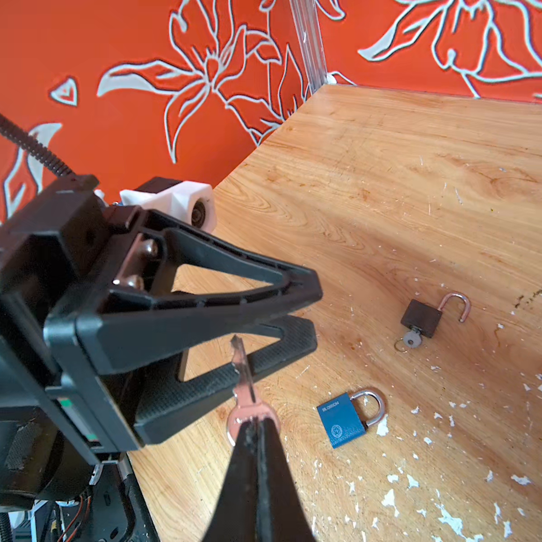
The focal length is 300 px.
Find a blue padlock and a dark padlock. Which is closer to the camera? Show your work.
Blue padlock: at (344, 426), depth ≈ 29.0 cm
Dark padlock: at (422, 317), depth ≈ 32.2 cm
Depths: 29.0 < 32.2
Closer to the camera: blue padlock
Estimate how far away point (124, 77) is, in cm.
50.6
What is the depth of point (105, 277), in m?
0.099
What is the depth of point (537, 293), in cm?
30.5
